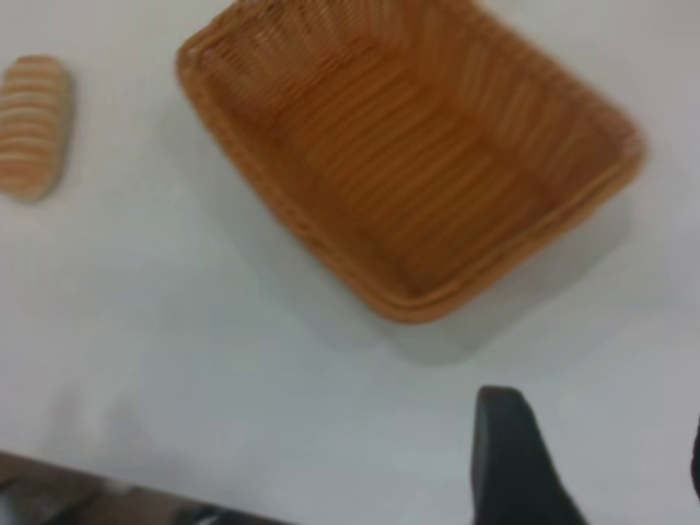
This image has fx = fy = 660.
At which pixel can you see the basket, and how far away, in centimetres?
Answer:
[411, 153], 51.2 centimeters
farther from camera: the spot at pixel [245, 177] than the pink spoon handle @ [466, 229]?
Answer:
Not found.
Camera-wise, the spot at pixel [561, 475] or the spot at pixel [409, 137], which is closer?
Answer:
spot at pixel [561, 475]
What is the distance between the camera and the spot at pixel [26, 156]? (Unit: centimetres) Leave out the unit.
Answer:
57.8
